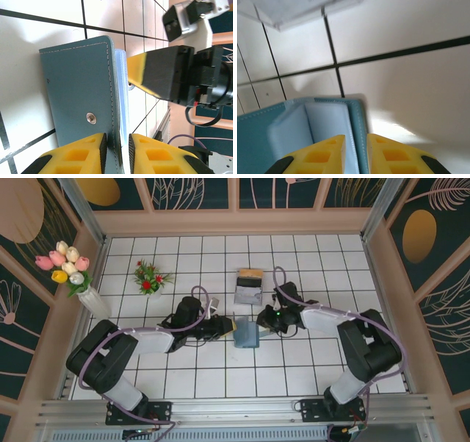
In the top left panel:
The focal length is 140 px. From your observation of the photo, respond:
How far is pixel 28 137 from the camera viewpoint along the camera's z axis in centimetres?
11.5

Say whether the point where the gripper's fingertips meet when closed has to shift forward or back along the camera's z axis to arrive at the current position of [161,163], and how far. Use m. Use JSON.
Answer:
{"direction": "back", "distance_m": 0.036}

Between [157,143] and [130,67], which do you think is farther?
[130,67]

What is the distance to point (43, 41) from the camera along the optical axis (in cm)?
12.2

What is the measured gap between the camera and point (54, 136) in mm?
137

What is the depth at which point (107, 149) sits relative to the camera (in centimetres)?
9.4

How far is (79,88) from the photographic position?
0.339ft

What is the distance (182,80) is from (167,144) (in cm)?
10.7

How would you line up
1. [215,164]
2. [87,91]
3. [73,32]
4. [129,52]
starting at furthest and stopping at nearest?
[215,164] → [129,52] → [73,32] → [87,91]

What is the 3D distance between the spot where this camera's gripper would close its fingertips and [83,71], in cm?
5.1

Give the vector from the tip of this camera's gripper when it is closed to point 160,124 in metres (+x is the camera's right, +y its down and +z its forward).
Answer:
(0.160, 0.099, 0.431)

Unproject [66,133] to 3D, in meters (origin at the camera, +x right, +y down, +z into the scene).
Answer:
(-0.042, 0.039, 0.123)

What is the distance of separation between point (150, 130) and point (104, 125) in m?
0.356

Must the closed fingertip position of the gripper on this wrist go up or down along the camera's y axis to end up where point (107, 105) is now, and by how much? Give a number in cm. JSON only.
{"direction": "up", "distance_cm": 2.3}

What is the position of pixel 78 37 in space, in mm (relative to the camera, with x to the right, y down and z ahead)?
(-41, -55, 156)

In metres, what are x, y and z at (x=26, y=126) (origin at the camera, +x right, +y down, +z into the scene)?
(-0.071, 0.031, 0.114)

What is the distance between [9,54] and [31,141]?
7.0 cm

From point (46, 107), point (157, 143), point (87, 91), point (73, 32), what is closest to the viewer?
point (157, 143)

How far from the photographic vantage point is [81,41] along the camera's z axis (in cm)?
9.4

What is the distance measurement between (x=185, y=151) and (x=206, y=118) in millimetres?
680

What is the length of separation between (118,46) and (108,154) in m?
0.179

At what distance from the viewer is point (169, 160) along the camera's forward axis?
60 mm

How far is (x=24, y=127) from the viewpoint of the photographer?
112mm

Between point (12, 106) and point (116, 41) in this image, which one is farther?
point (116, 41)

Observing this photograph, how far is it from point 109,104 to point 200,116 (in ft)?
2.228

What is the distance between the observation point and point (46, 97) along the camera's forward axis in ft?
0.417

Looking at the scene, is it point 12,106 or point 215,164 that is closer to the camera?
point 12,106
